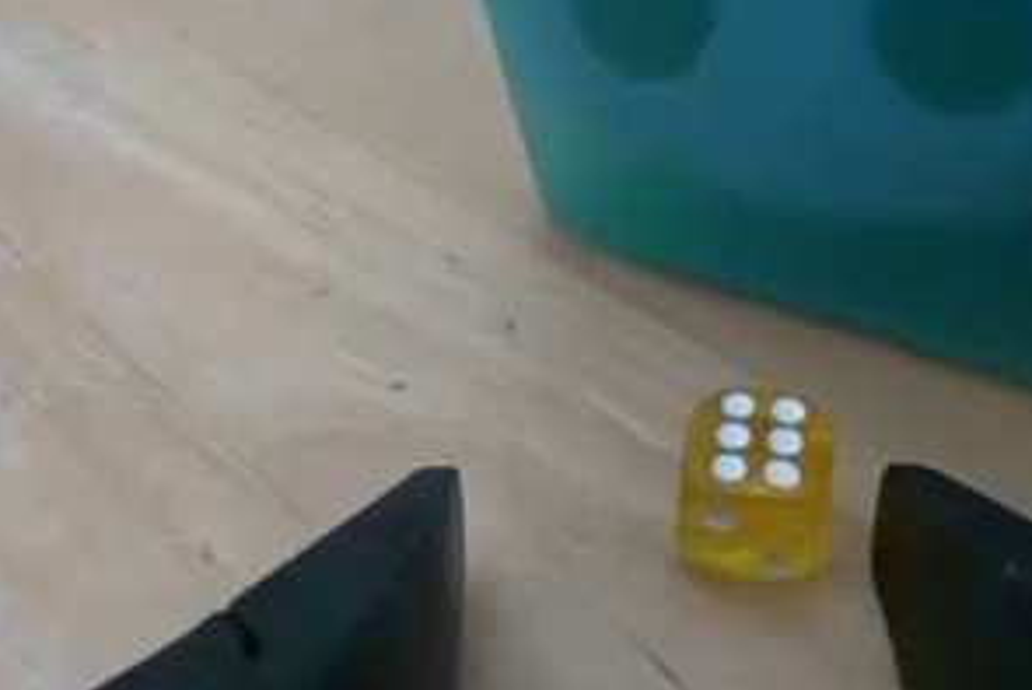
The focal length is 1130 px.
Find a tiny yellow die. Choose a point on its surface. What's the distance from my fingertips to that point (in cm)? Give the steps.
Where the fingertips would meet: at (669, 518), depth ≈ 10.9 cm
Tiny yellow die: at (760, 488), depth ≈ 10.1 cm
Ahead = object depth - fingertip depth = 10.1 - 10.9 = -0.8 cm
Right of the fingertips ≈ 0.8 cm
Down from the fingertips ≈ -0.4 cm
Straight-line distance = sqrt(ahead^2 + right^2 + down^2) = sqrt((-0.8)^2 + 0.8^2 + (-0.4)^2) = 1.2 cm
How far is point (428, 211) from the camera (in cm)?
14.4
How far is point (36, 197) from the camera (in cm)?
15.0
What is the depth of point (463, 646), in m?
0.10
